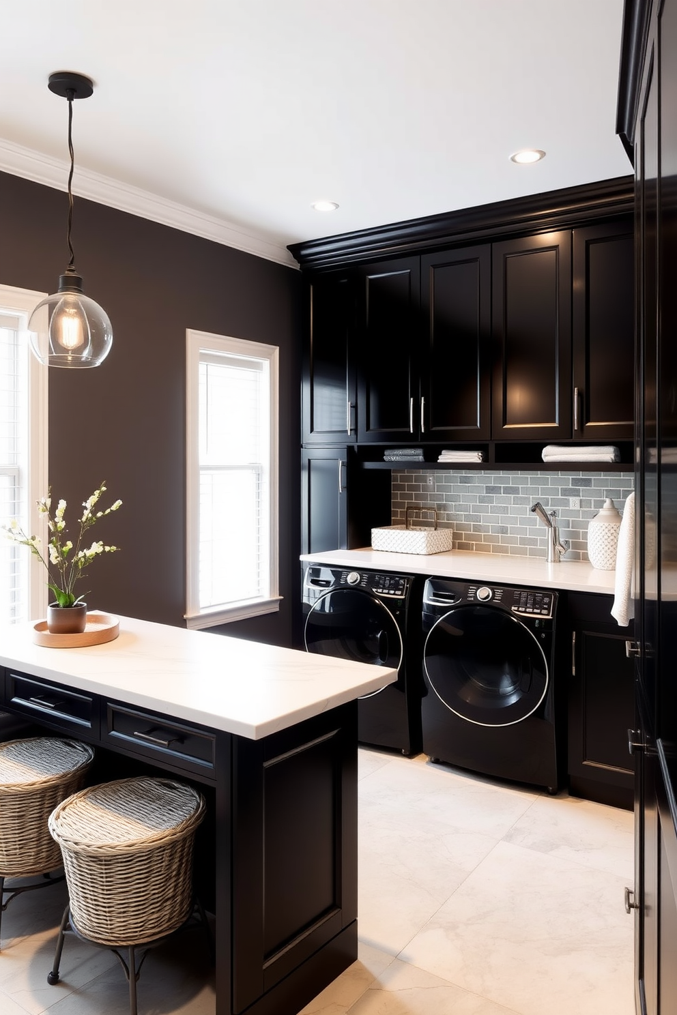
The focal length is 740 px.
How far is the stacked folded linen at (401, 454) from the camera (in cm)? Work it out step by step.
Opposite edges: (383, 455), (424, 455)
Actual size ≈ 23.0 cm
Size in the image = 424 − 383 = 41 px
Depth = focal length × actual size ÷ size in the image = 740 × 23.0 ÷ 41 = 415.1 cm
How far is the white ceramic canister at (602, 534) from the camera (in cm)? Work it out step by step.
Opposite edges: (608, 498), (598, 569)
Actual size ≈ 35.2 cm
Size in the image = √((608 − 598)² + (569 − 498)²) = 72 px
Depth = focal length × actual size ÷ size in the image = 740 × 35.2 ÷ 72 = 361.8 cm
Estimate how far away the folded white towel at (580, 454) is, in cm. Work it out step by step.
Opposite edges: (541, 453), (620, 453)
Actual size ≈ 37.9 cm
Size in the image = 620 − 541 = 79 px
Depth = focal length × actual size ÷ size in the image = 740 × 37.9 ÷ 79 = 355.0 cm
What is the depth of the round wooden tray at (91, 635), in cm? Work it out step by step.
Opposite edges: (33, 638), (119, 624)
Actual size ≈ 28.9 cm
Size in the image = √((119 − 33)² + (638 − 624)²) = 87 px
Depth = focal length × actual size ÷ size in the image = 740 × 28.9 ÷ 87 = 245.8 cm
